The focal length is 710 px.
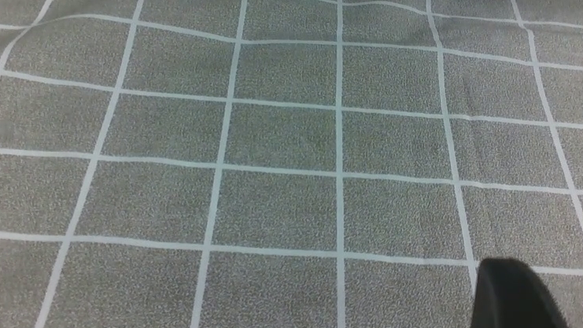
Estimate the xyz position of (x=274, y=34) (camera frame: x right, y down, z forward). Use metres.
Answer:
(-0.009, -0.070, 0.383)

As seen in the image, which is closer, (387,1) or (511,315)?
(511,315)

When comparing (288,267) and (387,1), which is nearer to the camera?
(288,267)

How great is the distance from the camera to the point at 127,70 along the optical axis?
1.150ft

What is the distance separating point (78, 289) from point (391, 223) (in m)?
0.127

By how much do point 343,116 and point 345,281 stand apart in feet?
0.313

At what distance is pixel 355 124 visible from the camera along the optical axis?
34.1 cm

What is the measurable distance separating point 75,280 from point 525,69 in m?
0.255

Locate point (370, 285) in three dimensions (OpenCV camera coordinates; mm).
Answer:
(31, 47, 278)

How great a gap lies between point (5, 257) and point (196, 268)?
0.071 meters

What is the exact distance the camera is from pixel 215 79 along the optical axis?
353 millimetres

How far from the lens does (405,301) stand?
0.902ft

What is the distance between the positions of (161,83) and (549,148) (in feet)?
0.627

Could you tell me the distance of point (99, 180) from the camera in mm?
301

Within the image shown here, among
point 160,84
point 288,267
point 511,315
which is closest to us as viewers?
point 511,315

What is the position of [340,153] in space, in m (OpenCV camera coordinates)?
(0.022, -0.005, 0.326)

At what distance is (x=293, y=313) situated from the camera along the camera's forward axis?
26.6 cm

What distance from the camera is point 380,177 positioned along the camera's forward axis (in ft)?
1.043

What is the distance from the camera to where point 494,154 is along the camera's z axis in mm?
335

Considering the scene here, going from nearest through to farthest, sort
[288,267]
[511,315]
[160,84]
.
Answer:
[511,315] → [288,267] → [160,84]

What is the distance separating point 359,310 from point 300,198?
0.189ft

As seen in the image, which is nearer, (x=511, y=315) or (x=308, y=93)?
(x=511, y=315)

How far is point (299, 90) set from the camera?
354 millimetres
